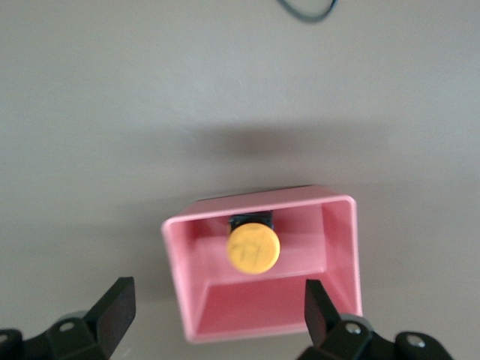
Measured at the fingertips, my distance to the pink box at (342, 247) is 0.141 meters.
